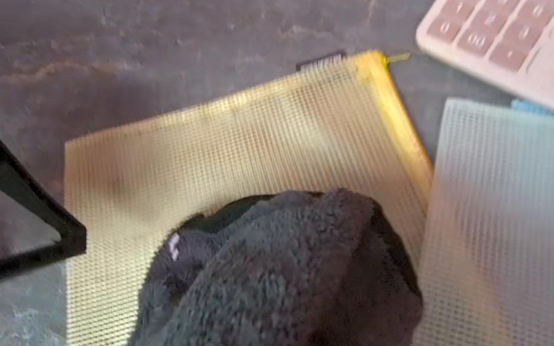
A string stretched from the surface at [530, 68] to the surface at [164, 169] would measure 25 cm.
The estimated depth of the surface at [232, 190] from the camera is 27 cm.
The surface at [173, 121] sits 30 cm from the camera.
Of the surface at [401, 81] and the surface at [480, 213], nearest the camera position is the surface at [480, 213].
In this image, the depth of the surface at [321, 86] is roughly 29 cm.
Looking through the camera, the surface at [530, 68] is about 26 cm away.
